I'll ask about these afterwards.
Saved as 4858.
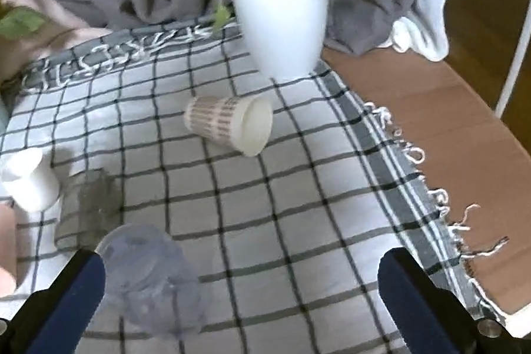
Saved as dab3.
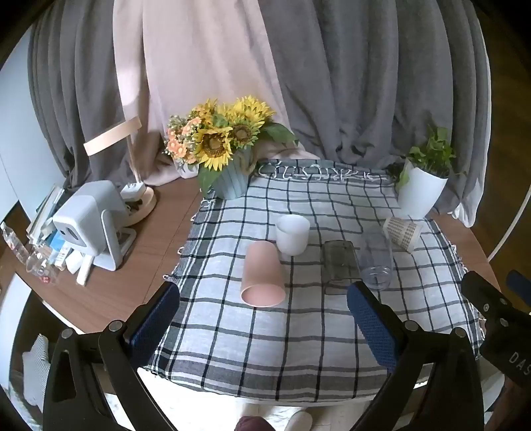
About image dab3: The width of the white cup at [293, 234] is 6.2 cm.
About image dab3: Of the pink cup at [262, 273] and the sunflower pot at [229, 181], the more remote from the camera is the sunflower pot.
